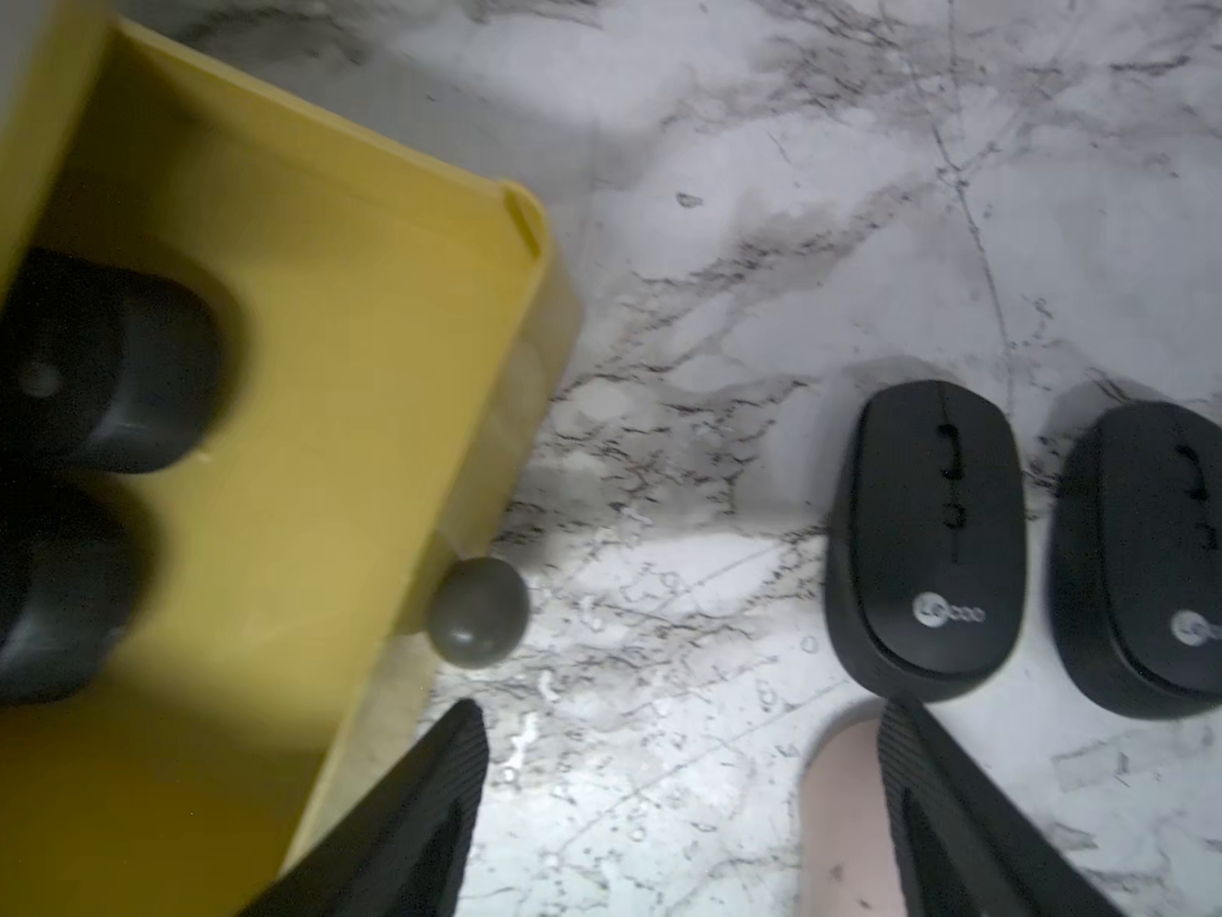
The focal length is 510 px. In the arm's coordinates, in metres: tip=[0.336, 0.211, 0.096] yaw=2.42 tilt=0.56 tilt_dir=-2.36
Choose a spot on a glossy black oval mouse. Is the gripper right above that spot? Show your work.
Glossy black oval mouse: pixel (1158, 552)
Spot straight below the gripper: (666, 627)
Offset right in the picture ≈ 0.156 m
Offset up in the picture ≈ 0.027 m
Picture right, in the arm's axes = (cos(yaw), sin(yaw)) = (cos(2.42), sin(2.42)) = (-0.751, 0.661)
Picture up, in the arm's axes = (-sin(yaw), cos(yaw)) = (-0.661, -0.751)
Move = offset right * picture right + offset up * picture up = 0.156 * (-0.751, 0.661) + 0.027 * (-0.661, -0.751) = (-0.135, 0.083) m
New position = tip + move = (0.336, 0.211) + (-0.135, 0.083) = (0.201, 0.294) m
Length of the move = sqrt((-0.135)^2 + 0.083^2) = 0.158 m
Lined up (within 0.02 m)? 0.158 >= 0.02, so no
